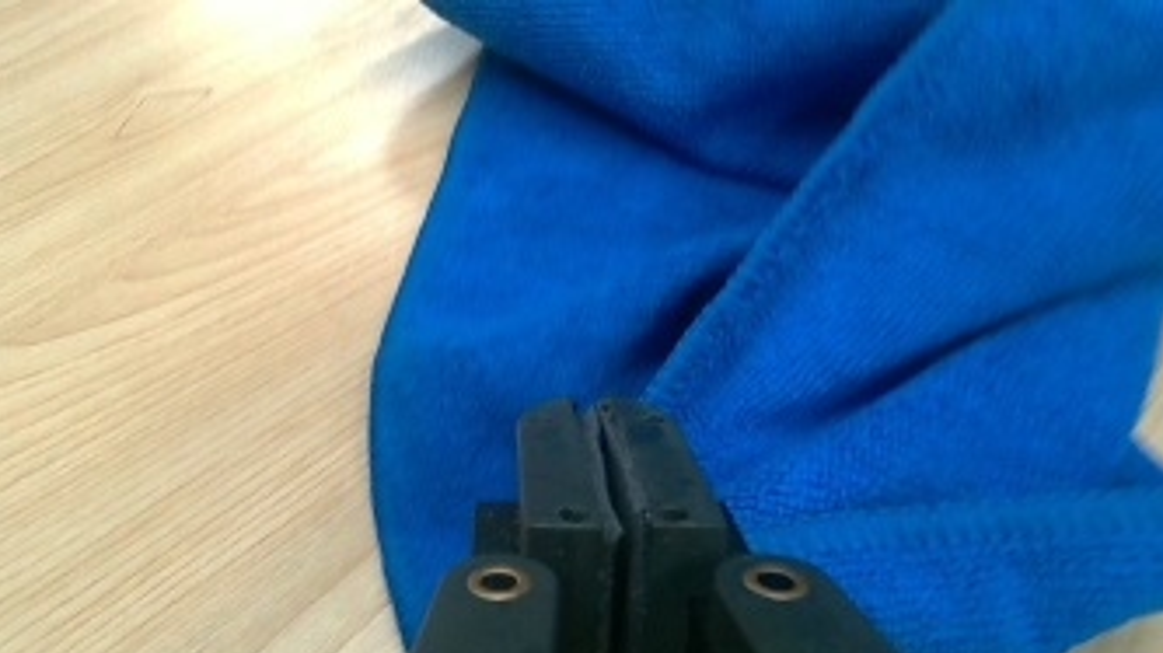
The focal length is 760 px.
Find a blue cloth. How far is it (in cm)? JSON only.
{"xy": [665, 207], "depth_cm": 19.3}
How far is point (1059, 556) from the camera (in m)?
0.105
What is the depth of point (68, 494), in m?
0.159
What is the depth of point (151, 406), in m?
0.170
